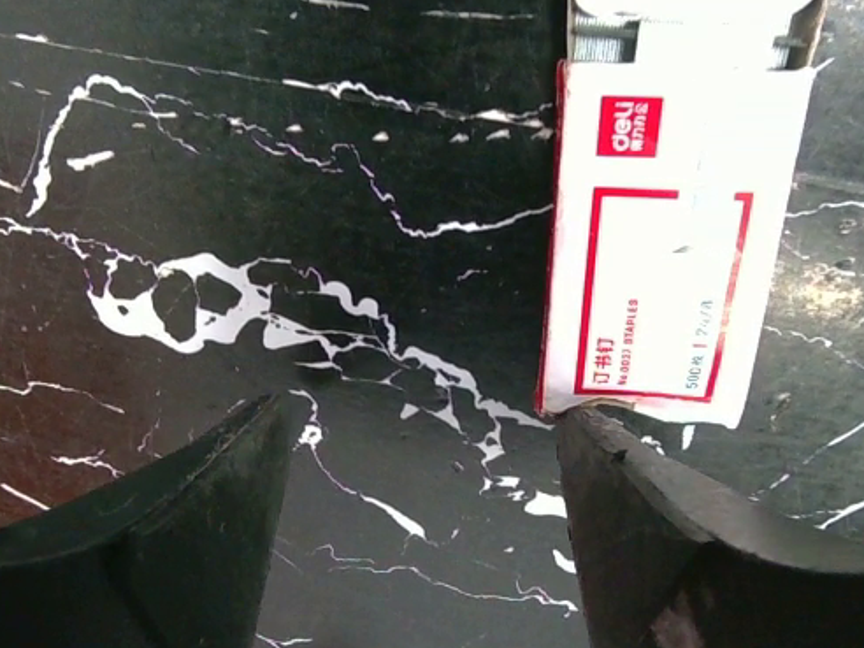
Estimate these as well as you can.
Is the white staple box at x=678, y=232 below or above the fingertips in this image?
Above.
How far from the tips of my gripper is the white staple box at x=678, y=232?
6.5 centimetres.
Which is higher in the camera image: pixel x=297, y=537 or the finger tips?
The finger tips.
